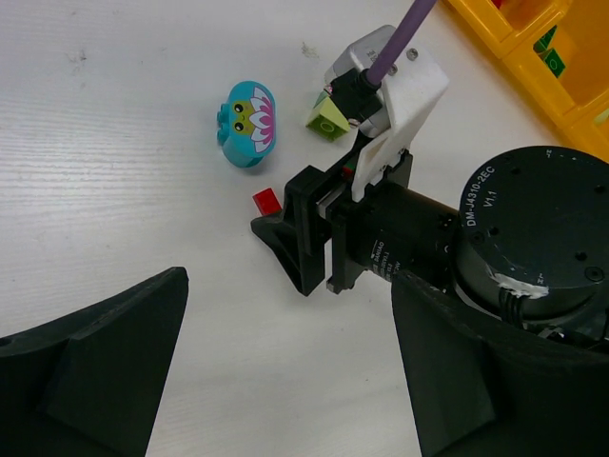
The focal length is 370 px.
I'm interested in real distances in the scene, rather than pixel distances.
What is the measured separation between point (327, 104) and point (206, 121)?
0.104 meters

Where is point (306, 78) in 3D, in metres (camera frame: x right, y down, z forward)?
(0.006, -0.147, 0.350)

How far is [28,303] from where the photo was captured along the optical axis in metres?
0.250

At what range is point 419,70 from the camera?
0.562 ft

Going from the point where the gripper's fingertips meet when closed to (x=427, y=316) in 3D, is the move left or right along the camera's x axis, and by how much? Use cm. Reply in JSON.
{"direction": "right", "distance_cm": 4.2}

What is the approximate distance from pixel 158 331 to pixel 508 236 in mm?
132

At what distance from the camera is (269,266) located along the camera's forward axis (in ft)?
1.045

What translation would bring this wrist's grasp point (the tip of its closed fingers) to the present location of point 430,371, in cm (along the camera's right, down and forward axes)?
(4.2, 2.2, -4.5)

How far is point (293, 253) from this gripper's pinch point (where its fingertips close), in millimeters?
118

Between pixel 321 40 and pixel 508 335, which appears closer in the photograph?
pixel 508 335

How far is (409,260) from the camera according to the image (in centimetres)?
20.2

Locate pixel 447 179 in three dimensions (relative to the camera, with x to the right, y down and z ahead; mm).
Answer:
(160, -60, 404)

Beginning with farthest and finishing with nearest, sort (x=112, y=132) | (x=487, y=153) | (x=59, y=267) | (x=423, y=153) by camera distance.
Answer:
1. (x=487, y=153)
2. (x=423, y=153)
3. (x=112, y=132)
4. (x=59, y=267)

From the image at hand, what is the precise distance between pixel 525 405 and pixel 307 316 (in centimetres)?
27.2

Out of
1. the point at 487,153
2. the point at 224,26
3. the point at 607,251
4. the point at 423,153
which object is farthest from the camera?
the point at 487,153

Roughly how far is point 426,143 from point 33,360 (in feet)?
1.306

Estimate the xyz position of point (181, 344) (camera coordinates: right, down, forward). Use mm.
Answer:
(-92, 85, 286)

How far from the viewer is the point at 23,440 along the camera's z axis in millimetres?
67

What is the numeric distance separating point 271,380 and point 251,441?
0.162 ft

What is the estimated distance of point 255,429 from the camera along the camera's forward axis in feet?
0.987

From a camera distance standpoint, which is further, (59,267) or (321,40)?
(321,40)

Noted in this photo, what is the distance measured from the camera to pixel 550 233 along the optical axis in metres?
0.135

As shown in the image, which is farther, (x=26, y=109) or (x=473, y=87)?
(x=473, y=87)

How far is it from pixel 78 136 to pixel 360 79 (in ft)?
0.720

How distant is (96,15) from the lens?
0.932ft

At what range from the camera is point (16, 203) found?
9.96 inches

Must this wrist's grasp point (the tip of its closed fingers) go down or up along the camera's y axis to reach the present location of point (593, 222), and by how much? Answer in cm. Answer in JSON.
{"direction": "up", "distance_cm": 2.1}
